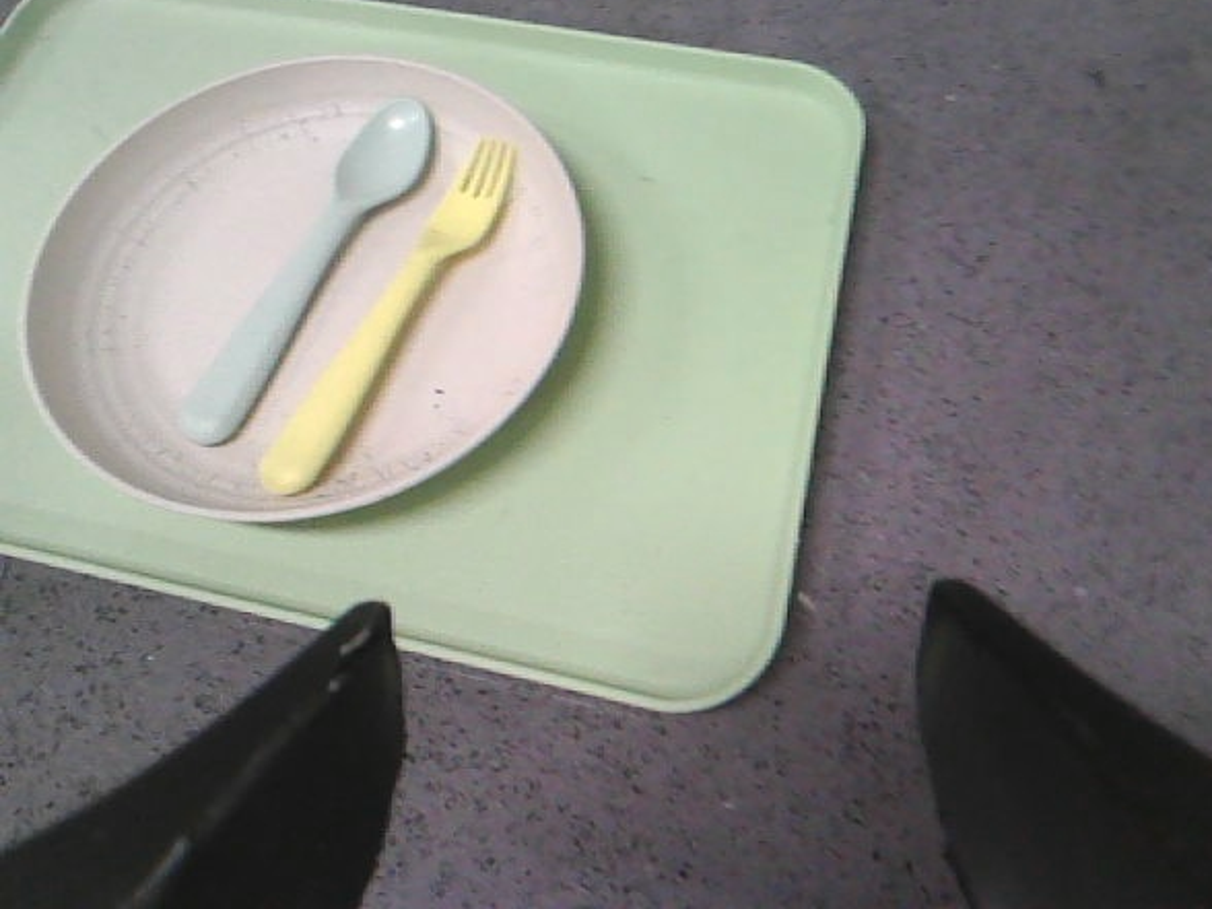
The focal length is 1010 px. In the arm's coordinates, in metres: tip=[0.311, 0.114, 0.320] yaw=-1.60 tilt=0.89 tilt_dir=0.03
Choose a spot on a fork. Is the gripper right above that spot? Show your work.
Fork: pixel (295, 460)
Spot straight below the gripper: (740, 862)
Error right in the picture ≈ -0.143 m
Error up in the picture ≈ 0.125 m
Picture right, in the arm's axes = (cos(yaw), sin(yaw)) = (cos(-1.60), sin(-1.60)) = (-0.029, -1.000)
Picture up, in the arm's axes = (-sin(yaw), cos(yaw)) = (1.000, -0.029)
Move = error right · picture right + error up · picture up = -0.143 · (-0.029, -1.000) + 0.125 · (1.000, -0.029) = (0.129, 0.139) m
Target = tip + move = (0.311, 0.114) + (0.129, 0.139) = (0.440, 0.253) m
Length of the move = √(0.129² + 0.139²) = 0.190 m
Lined up (within 0.02 m)? 0.190 ≥ 0.02, so no
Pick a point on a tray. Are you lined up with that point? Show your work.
Tray: pixel (607, 553)
Spot straight below the gripper: (740, 862)
Error right in the picture ≈ -0.039 m
Error up in the picture ≈ 0.092 m
Picture right, in the arm's axes = (cos(yaw), sin(yaw)) = (cos(-1.60), sin(-1.60)) = (-0.029, -1.000)
Picture up, in the arm's axes = (-sin(yaw), cos(yaw)) = (1.000, -0.029)
Move = error right · picture right + error up · picture up = -0.039 · (-0.029, -1.000) + 0.092 · (1.000, -0.029) = (0.093, 0.036) m
Target = tip + move = (0.311, 0.114) + (0.093, 0.036) = (0.404, 0.150) m
Length of the move = √(0.093² + 0.036²) = 0.100 m
Lined up (within 0.02 m)? 0.100 ≥ 0.02, so no
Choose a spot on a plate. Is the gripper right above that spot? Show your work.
Plate: pixel (161, 248)
Spot straight below the gripper: (740, 862)
Error right in the picture ≈ -0.209 m
Error up in the picture ≈ 0.218 m
Picture right, in the arm's axes = (cos(yaw), sin(yaw)) = (cos(-1.60), sin(-1.60)) = (-0.029, -1.000)
Picture up, in the arm's axes = (-sin(yaw), cos(yaw)) = (1.000, -0.029)
Move = error right · picture right + error up · picture up = -0.209 · (-0.029, -1.000) + 0.218 · (1.000, -0.029) = (0.224, 0.203) m
Target = tip + move = (0.311, 0.114) + (0.224, 0.203) = (0.535, 0.317) m
Length of the move = √(0.224² + 0.203²) = 0.302 m
Lined up (within 0.02 m)? 0.302 ≥ 0.02, so no
